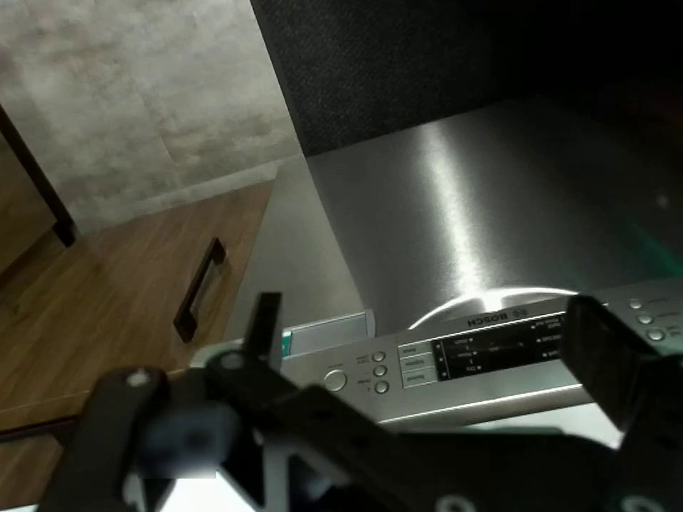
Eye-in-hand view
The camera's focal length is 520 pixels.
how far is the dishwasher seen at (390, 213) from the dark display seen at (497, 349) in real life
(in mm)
330 millimetres
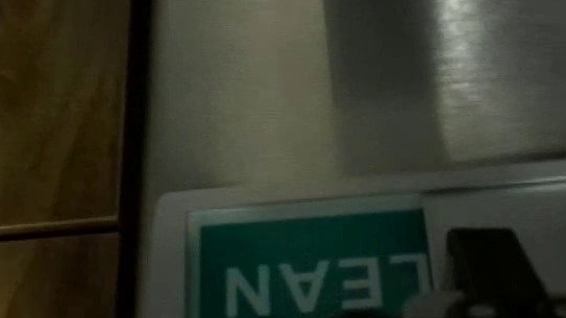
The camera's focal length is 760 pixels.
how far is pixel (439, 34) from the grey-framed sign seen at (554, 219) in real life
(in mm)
64 millimetres
